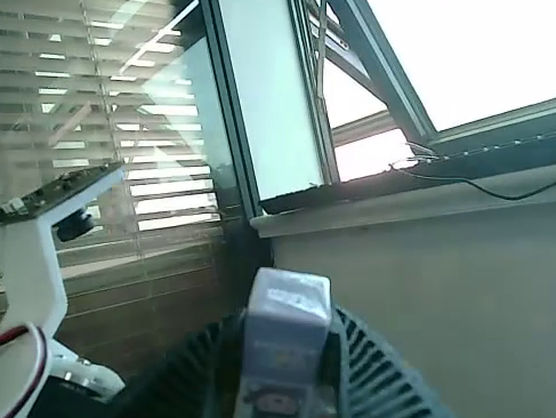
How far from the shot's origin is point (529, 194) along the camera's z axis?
396 millimetres

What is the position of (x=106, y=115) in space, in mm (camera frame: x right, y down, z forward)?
(-229, -124, 710)

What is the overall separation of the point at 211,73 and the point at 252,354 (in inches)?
27.88

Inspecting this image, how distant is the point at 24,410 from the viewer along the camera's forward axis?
0.142 metres

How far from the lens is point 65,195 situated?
181 mm

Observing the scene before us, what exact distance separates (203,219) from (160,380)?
26.87 inches

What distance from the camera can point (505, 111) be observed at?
84.2cm

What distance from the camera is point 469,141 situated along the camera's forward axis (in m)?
0.889

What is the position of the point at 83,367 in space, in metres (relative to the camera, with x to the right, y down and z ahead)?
(-0.061, 0.050, 0.167)

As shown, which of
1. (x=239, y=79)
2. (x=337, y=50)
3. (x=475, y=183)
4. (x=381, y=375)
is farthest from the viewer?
(x=337, y=50)

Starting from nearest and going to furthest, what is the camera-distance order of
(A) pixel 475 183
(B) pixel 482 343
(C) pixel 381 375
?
(C) pixel 381 375 → (A) pixel 475 183 → (B) pixel 482 343

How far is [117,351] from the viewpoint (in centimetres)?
68.0

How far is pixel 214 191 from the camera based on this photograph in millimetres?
793

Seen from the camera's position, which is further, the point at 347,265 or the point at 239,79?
the point at 239,79

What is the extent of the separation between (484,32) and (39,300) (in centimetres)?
80.3

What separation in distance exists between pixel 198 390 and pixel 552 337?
1.507ft

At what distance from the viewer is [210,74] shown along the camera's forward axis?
2.552 feet

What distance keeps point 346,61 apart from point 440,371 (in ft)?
2.366

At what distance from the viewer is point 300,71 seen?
0.874 meters

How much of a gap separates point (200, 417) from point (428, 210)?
1.457ft

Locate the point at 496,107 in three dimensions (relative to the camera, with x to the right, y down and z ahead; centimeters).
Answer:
(36.7, -17.0, 85.4)

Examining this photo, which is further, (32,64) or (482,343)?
(32,64)

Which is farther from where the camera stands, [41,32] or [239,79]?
[239,79]
